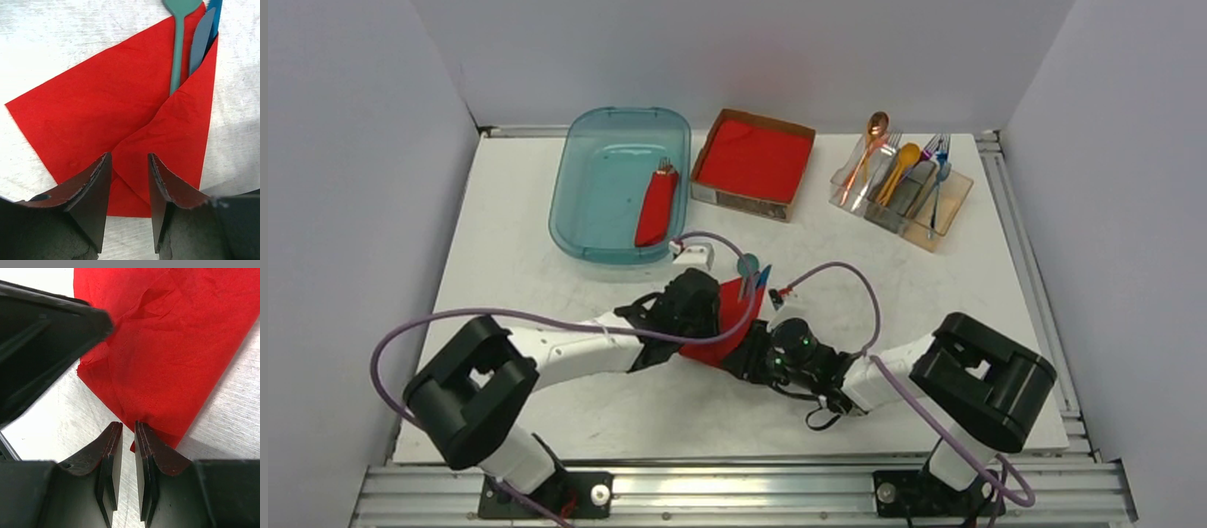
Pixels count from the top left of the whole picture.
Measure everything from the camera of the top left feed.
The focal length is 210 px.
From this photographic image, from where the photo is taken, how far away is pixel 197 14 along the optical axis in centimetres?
19.8

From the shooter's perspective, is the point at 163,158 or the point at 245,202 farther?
the point at 163,158

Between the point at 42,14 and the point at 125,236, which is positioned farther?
the point at 125,236

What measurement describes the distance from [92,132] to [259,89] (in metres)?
0.178

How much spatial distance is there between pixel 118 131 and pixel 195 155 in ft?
0.254

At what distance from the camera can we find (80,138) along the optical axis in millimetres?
186

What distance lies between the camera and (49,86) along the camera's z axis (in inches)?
7.04

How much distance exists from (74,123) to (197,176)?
0.414 ft

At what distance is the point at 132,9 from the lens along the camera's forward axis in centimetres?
18.8

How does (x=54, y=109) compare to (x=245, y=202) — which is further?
(x=54, y=109)

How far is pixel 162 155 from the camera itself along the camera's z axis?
0.647ft

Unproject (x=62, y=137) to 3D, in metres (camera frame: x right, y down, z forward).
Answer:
(-0.057, 0.006, 0.183)

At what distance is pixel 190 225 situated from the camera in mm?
42

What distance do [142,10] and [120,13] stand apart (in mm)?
20

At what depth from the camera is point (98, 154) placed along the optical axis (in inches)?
7.49

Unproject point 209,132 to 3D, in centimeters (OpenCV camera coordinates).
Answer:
(7.9, 0.3, 21.0)

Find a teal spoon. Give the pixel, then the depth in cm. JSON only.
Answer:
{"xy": [177, 48], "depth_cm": 19.3}

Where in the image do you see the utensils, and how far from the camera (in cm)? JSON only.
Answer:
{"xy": [199, 44], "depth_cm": 19.3}

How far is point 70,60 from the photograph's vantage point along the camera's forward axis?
0.181 metres
